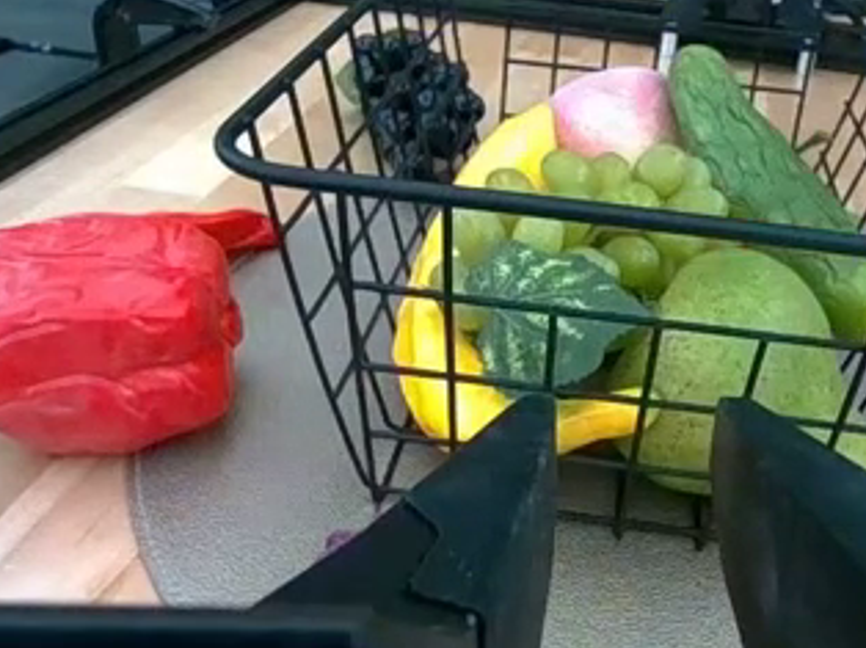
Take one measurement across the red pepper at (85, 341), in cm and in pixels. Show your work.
True size: about 8.0 cm
Edge pixels: (85, 213), (85, 453)
Size in the image = 453 - 213 = 240 px
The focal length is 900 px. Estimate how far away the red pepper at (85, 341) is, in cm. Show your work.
Depth = focal length * true size / size in the image = 900 * 8.0 / 240 = 30.0 cm
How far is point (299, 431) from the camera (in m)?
0.319
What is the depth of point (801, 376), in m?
0.270
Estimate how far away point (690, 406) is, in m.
0.252
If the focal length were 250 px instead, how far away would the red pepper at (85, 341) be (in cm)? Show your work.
Depth = focal length * true size / size in the image = 250 * 8.0 / 240 = 8.3 cm
